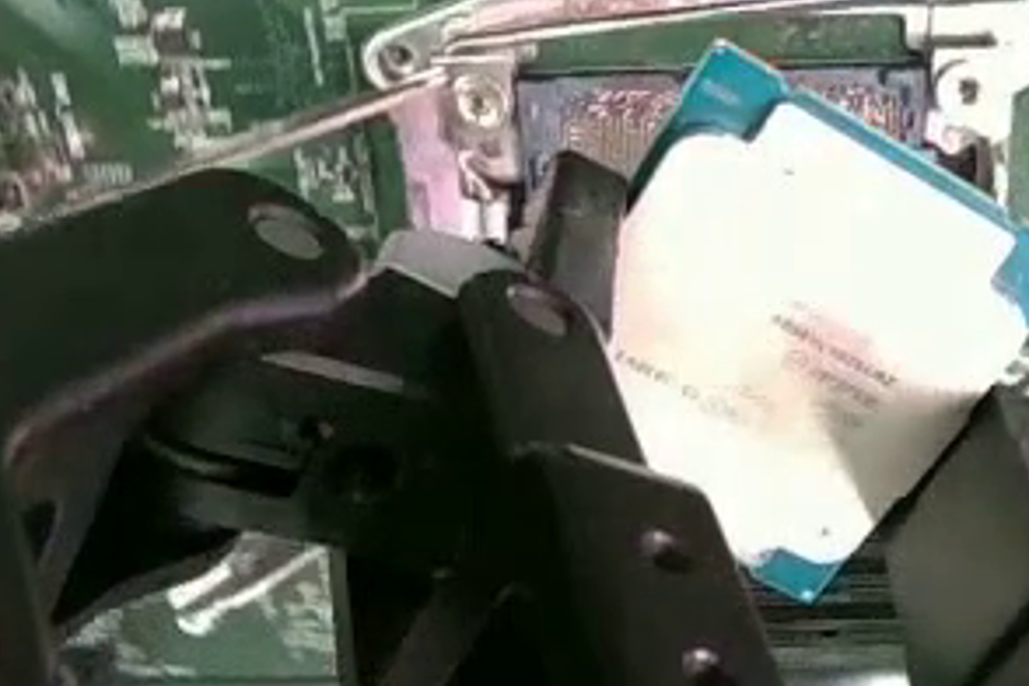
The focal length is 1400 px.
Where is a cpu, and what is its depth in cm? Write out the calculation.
Location: (831, 344)
Endpoints: (619, 231), (952, 437)
Apparent size = sqrt((952 - 619)^2 + (437 - 231)^2) = 392 px
Real size: about 4.3 cm
Distance from the camera = focal length * real size / apparent size = 1400 * 4.3 / 392 = 15.4 cm
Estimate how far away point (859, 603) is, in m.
0.251
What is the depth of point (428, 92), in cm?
19.7
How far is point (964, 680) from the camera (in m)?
0.131
